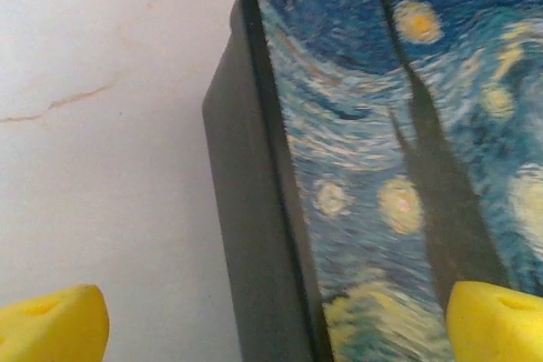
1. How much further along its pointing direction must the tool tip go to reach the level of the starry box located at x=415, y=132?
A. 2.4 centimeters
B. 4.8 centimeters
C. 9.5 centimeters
B. 4.8 centimeters
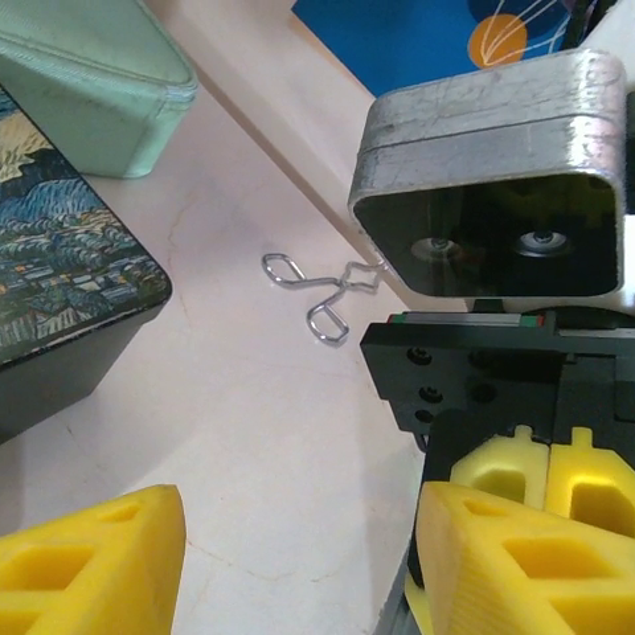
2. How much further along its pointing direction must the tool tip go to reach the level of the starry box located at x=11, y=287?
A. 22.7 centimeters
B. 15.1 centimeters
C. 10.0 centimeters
C. 10.0 centimeters
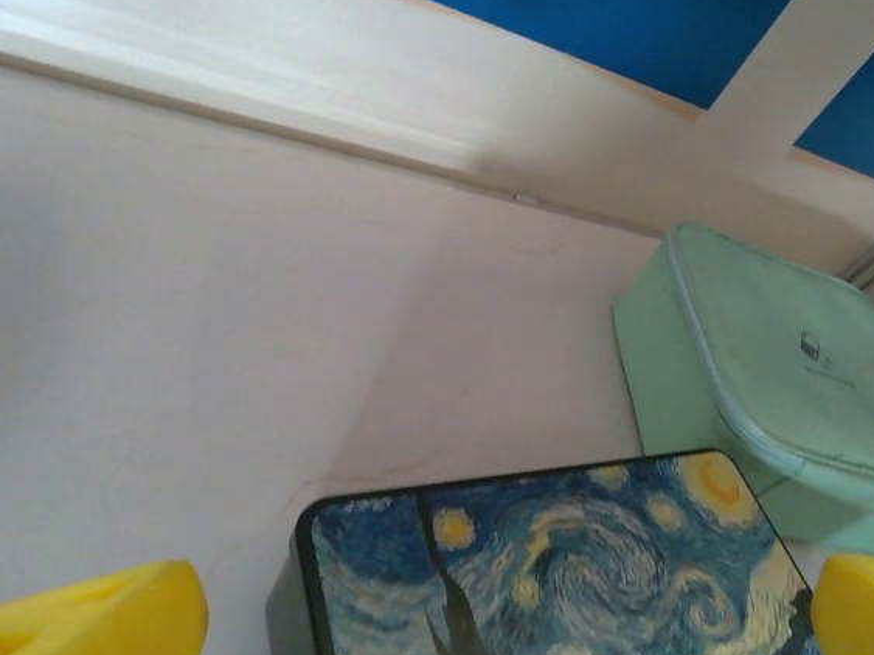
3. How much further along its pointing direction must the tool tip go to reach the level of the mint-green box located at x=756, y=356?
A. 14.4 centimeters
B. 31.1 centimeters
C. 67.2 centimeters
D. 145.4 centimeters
B. 31.1 centimeters
